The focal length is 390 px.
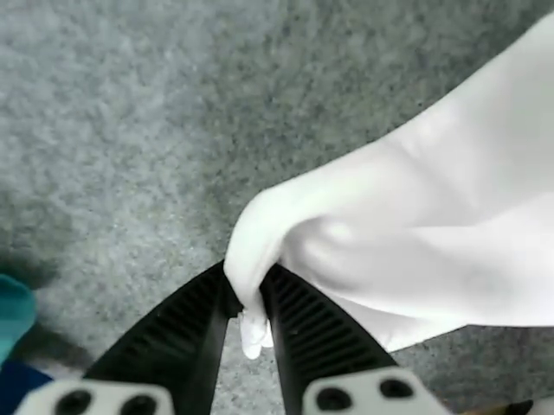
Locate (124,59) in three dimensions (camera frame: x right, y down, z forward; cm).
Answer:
(-3.5, -3.6, 9.8)

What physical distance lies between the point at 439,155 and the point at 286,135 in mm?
42

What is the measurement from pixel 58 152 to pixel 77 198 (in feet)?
0.046

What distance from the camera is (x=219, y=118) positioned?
105 mm

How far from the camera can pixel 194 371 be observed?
0.083 m

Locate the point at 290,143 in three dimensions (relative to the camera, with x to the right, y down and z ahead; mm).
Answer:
(7, -16, 108)

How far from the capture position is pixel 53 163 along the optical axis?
0.362 ft

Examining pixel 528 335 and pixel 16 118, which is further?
pixel 528 335

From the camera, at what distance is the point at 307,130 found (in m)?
0.106

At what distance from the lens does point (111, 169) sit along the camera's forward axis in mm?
111

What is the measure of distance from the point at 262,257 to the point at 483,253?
2.57 inches

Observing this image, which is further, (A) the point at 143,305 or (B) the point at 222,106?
(A) the point at 143,305

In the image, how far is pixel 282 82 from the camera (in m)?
0.101

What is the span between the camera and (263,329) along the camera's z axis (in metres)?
0.126

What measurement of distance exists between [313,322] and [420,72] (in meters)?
0.068

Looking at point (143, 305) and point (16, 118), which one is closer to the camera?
point (16, 118)

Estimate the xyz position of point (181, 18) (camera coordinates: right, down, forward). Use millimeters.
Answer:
(-20, -44, 95)

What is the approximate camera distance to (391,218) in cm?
11.4

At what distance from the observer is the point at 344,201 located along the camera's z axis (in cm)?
11.1

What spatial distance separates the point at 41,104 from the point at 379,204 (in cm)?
9.5
